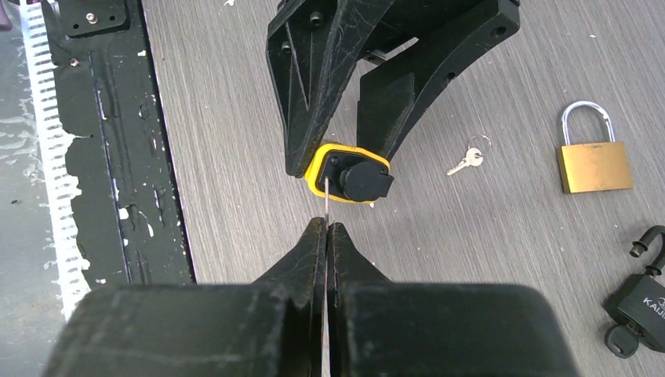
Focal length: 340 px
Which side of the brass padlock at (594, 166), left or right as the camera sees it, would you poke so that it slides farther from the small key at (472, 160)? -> left
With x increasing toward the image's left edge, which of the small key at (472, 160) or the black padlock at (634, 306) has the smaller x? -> the black padlock
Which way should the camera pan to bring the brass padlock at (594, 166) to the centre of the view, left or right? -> right
